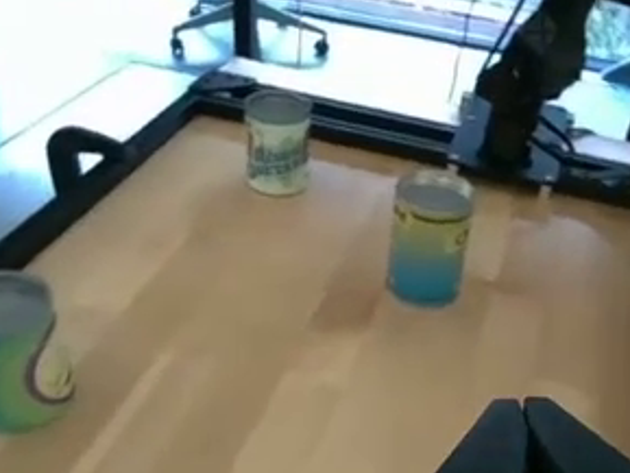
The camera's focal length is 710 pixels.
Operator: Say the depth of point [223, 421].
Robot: 0.5 meters
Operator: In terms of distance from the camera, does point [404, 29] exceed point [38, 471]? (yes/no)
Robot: Yes
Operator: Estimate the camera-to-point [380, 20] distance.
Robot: 3.4 meters
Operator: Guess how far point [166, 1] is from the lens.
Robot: 3.8 meters
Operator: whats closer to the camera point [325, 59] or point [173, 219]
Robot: Point [173, 219]
